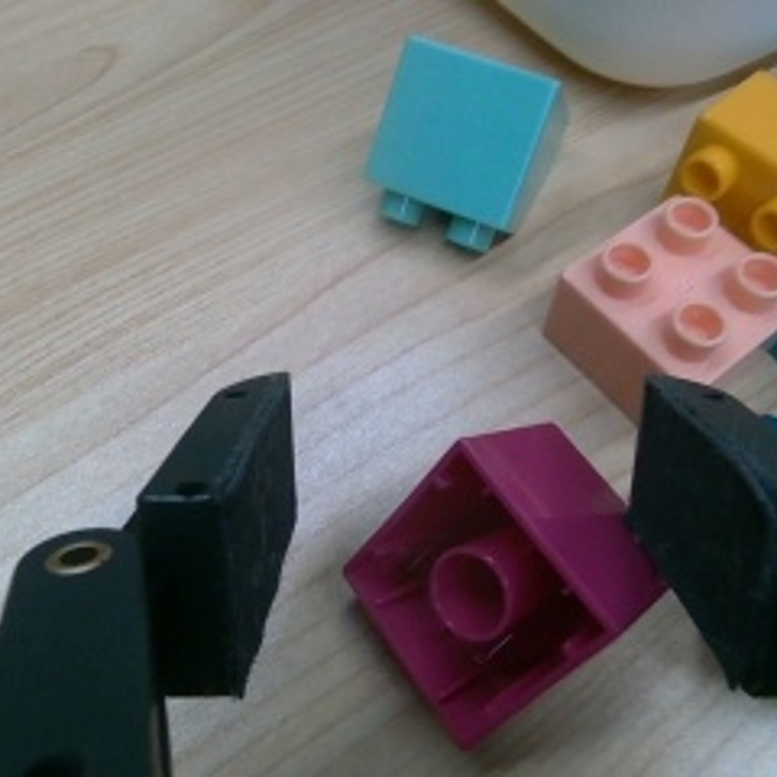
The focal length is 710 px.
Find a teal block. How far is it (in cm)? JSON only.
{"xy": [471, 124], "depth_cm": 13.4}
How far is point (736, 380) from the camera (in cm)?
13.6
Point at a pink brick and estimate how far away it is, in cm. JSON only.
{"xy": [671, 299], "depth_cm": 12.1}
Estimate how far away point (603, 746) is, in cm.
10.5
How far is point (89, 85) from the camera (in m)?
0.17
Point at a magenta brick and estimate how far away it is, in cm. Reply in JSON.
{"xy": [500, 574], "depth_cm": 8.1}
